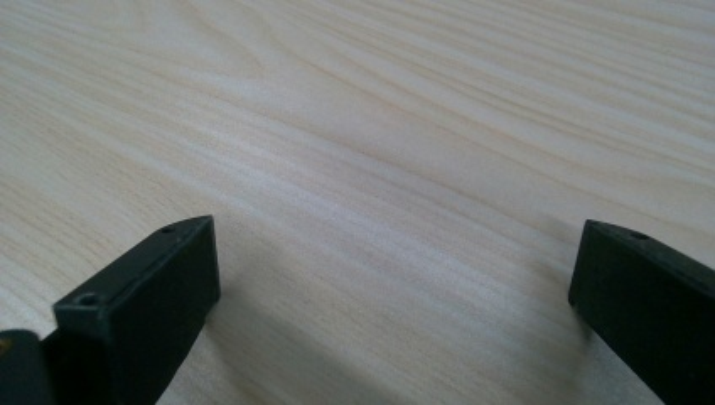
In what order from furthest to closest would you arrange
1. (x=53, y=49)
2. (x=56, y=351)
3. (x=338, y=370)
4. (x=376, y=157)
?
(x=53, y=49), (x=376, y=157), (x=338, y=370), (x=56, y=351)

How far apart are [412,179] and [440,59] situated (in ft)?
0.178

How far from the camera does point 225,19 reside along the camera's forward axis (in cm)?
14.8

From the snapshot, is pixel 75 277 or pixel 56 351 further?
pixel 75 277

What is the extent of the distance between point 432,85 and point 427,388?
0.098m

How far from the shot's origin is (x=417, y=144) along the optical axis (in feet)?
0.392

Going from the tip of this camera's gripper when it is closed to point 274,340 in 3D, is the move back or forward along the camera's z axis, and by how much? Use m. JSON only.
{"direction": "back", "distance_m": 0.020}

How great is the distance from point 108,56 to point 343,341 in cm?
13.6

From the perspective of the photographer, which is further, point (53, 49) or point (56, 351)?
point (53, 49)

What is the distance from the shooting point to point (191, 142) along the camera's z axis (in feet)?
0.393

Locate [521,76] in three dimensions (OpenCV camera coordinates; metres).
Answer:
(0.060, -0.046, 0.133)

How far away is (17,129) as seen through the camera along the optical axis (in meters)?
0.122

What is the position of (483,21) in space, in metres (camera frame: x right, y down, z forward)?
(0.051, -0.073, 0.147)

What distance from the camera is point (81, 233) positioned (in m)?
0.105

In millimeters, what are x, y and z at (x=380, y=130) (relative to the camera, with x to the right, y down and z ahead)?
(8, -24, 122)

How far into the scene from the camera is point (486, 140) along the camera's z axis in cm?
12.0

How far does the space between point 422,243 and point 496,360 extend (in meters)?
0.034

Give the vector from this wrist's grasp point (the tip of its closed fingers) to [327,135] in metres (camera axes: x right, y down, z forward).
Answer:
(-0.018, -0.028, 0.009)

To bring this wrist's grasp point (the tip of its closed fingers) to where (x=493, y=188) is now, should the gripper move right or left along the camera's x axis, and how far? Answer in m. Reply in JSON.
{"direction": "right", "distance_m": 0.033}

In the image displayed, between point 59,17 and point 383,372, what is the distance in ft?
0.599

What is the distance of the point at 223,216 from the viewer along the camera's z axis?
0.353ft

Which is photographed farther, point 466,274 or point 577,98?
point 577,98

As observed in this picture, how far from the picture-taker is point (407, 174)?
0.375 ft

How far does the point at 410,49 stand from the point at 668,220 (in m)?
0.101

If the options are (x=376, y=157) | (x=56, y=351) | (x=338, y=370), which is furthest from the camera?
(x=376, y=157)

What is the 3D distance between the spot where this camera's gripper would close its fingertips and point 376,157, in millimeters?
21

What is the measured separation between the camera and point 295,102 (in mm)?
128
